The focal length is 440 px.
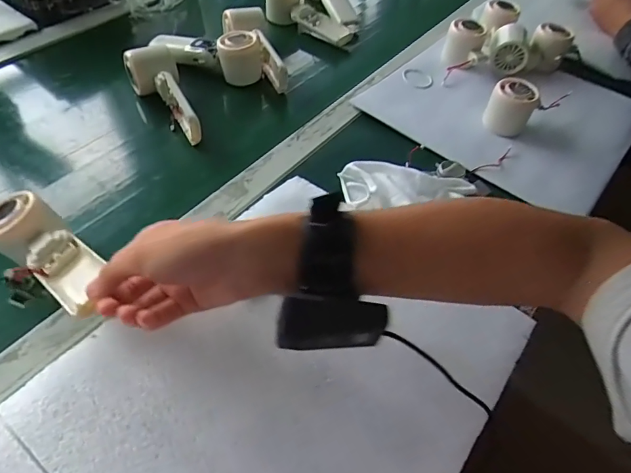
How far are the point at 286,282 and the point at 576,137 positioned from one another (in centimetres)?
49.2

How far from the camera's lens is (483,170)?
54.5 centimetres

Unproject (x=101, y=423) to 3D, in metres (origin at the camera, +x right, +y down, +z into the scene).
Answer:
(-0.149, 0.131, 0.308)

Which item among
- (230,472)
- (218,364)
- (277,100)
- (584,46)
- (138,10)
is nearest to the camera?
(230,472)

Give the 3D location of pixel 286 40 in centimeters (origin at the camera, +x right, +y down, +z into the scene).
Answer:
(-4.9, -33.7, 76.1)

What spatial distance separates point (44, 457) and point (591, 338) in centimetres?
35.5

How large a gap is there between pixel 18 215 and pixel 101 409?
0.193 metres

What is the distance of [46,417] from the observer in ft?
1.006

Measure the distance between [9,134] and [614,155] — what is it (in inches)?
38.24

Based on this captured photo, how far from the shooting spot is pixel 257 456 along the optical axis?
30.2 cm

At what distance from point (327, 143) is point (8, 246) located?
0.360 meters

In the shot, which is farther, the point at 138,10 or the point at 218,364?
the point at 138,10

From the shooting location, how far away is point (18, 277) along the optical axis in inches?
14.06

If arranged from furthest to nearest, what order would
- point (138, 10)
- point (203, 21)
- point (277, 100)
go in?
point (203, 21) → point (138, 10) → point (277, 100)

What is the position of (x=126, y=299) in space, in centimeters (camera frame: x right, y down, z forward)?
(-14.3, 4.7, 33.4)

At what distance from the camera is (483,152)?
575 mm

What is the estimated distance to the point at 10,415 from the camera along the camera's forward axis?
306mm

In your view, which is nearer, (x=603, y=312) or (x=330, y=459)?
(x=603, y=312)

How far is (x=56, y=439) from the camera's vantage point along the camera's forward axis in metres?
0.299

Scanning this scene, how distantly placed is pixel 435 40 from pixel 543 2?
1.335 ft

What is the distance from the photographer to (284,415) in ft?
1.037

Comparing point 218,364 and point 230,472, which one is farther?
point 218,364

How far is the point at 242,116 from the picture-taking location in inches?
26.22
